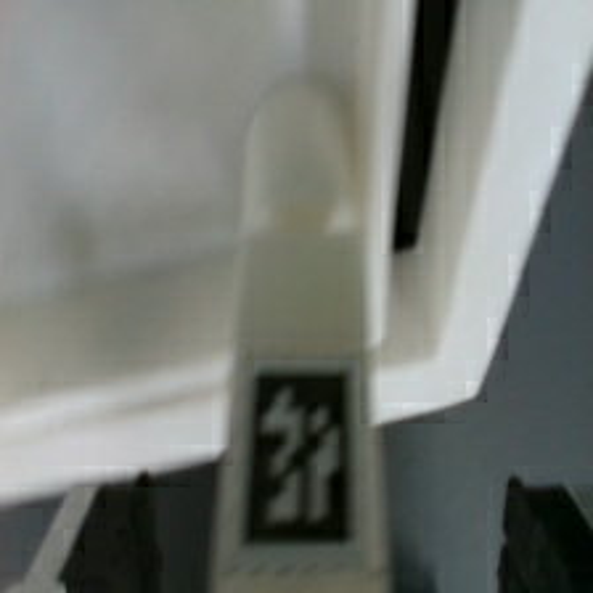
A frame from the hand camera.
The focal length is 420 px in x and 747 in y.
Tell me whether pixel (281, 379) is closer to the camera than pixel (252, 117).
Yep.

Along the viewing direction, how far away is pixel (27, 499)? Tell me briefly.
Looks like 220 millimeters.

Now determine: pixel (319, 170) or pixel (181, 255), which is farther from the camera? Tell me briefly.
pixel (181, 255)

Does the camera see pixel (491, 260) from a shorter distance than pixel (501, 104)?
Nope.

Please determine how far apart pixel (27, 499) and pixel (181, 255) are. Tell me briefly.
Somewhere around 139 millimeters.

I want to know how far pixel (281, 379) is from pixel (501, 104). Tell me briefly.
It's about 65 millimeters.

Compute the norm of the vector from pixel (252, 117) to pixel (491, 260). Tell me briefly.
approx 76 millimeters

